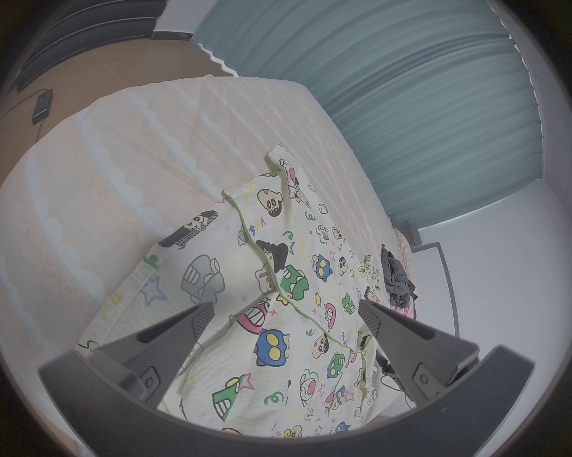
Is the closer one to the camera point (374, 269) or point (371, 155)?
point (374, 269)

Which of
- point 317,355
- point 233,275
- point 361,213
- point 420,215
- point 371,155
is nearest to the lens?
point 233,275

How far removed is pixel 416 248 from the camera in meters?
1.45

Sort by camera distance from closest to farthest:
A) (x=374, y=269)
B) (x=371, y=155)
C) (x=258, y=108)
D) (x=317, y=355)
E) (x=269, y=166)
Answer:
(x=317, y=355)
(x=269, y=166)
(x=258, y=108)
(x=374, y=269)
(x=371, y=155)

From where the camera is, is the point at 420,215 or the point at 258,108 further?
the point at 420,215

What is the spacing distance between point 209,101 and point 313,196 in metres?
0.26

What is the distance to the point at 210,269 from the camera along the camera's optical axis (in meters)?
0.14

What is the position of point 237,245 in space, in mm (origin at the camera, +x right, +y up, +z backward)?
(-52, -19, -165)

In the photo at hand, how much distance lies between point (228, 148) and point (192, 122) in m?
0.07

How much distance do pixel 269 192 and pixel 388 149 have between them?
1486 millimetres

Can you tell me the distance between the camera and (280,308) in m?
0.17

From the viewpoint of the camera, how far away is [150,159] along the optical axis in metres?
0.12

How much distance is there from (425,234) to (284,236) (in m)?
2.15

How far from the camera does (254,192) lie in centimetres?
20.2

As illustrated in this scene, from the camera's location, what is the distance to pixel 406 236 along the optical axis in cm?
160.3

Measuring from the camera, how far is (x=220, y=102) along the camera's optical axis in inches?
8.67

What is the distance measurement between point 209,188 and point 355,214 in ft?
1.59

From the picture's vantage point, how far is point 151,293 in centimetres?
9.3

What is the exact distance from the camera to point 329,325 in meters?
0.23

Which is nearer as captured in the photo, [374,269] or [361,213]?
[374,269]

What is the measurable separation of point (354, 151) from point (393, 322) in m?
1.55

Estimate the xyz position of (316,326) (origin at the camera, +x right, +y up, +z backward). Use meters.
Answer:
(0.047, -0.147, -0.203)

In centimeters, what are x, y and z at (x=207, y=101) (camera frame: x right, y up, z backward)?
(-13.2, 21.6, -19.9)
